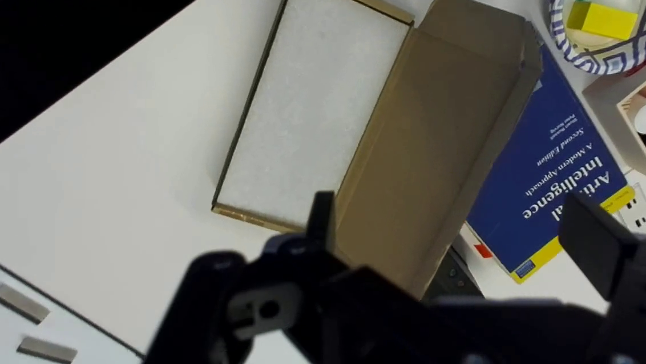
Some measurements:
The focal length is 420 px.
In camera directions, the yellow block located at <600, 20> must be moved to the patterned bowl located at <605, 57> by 0.019 meters to the right, 0.035 meters down and 0.024 meters forward.
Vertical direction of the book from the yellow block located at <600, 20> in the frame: down
